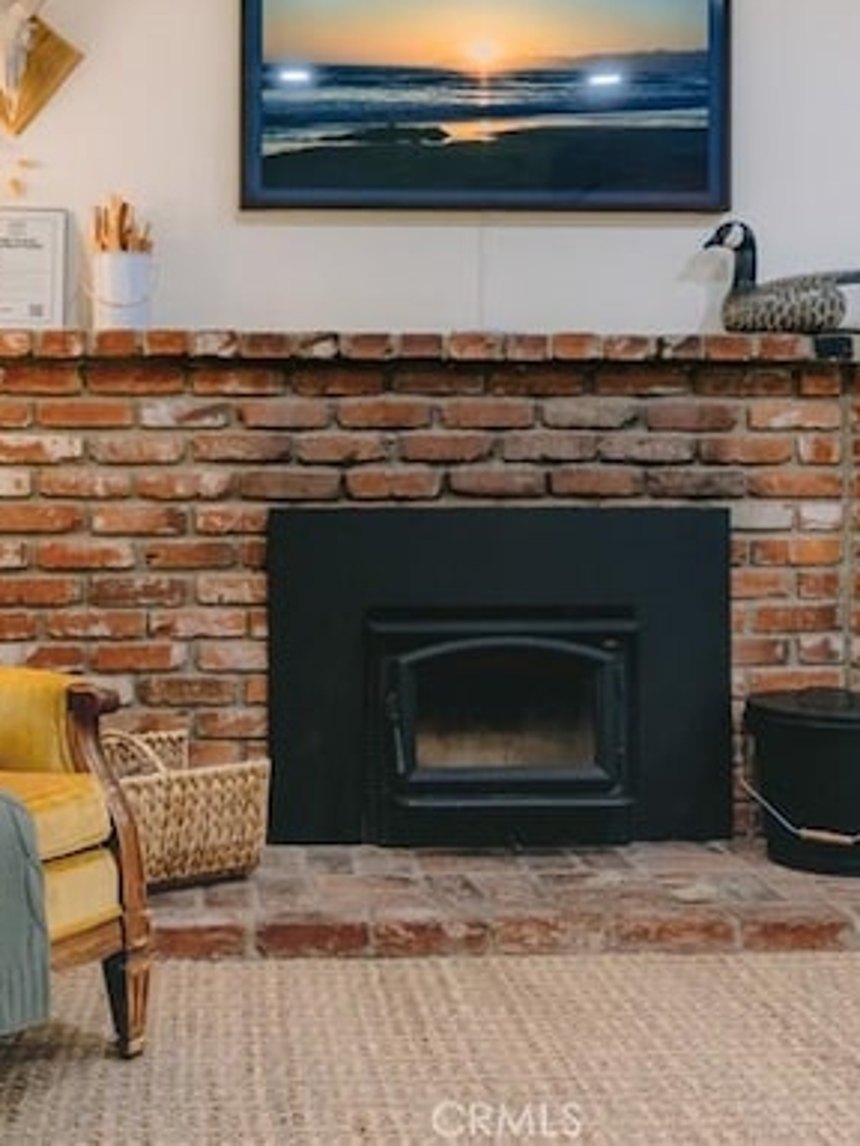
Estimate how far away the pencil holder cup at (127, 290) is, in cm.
317.8
